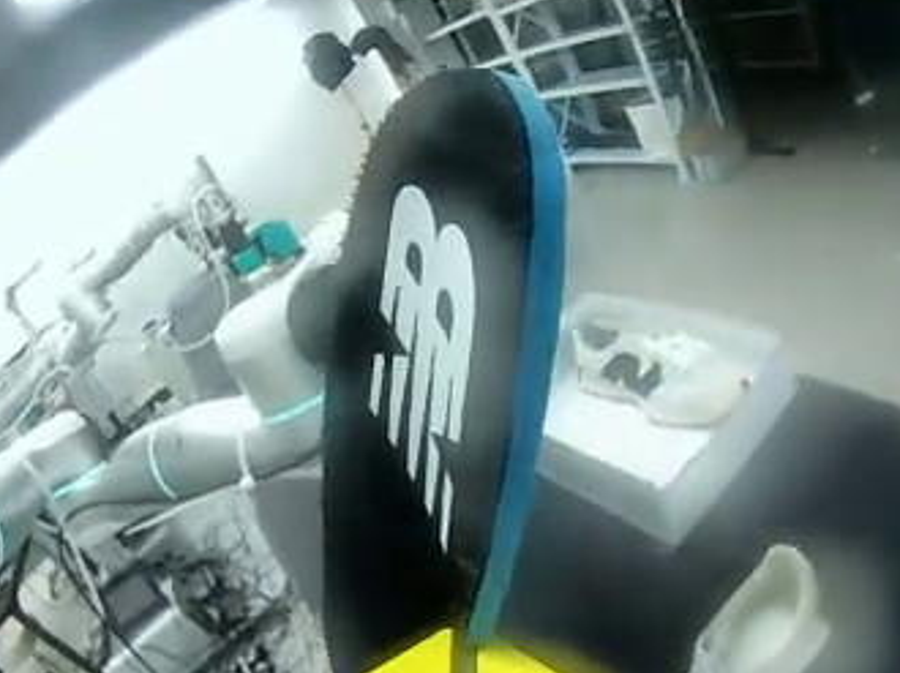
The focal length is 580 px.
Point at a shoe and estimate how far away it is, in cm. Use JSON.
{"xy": [675, 377], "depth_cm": 73.1}
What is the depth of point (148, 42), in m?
3.240
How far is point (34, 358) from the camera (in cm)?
141.3
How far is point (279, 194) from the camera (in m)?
4.285
